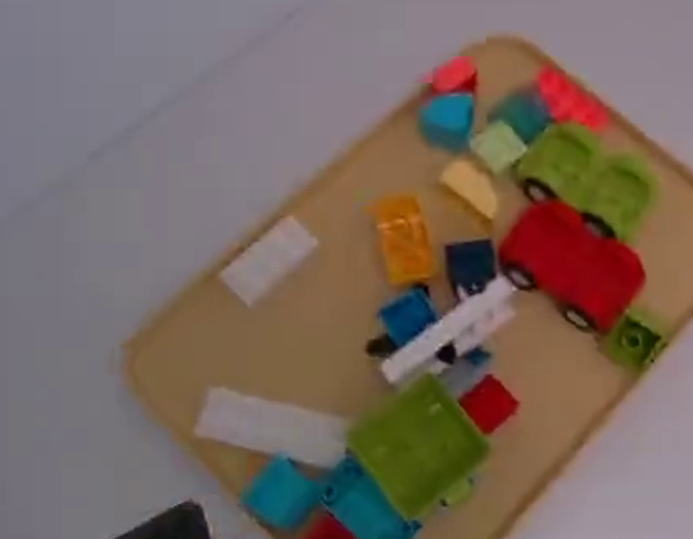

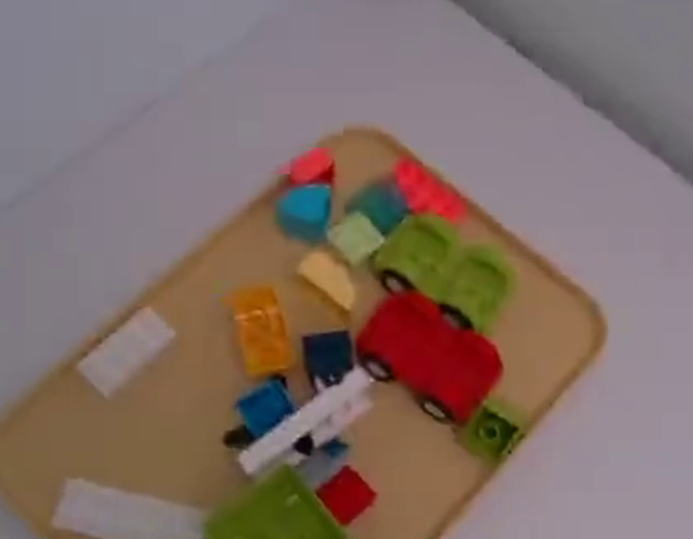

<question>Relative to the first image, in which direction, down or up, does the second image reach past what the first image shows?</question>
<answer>Up.</answer>
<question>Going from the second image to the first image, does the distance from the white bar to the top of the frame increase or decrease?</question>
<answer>Decrease.</answer>
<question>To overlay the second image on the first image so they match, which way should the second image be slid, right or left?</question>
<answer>Right.</answer>
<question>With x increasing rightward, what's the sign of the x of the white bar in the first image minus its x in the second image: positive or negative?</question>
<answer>Positive.</answer>
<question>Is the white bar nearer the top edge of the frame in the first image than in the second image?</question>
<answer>Yes.</answer>
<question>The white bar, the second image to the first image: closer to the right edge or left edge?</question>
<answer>Right edge.</answer>
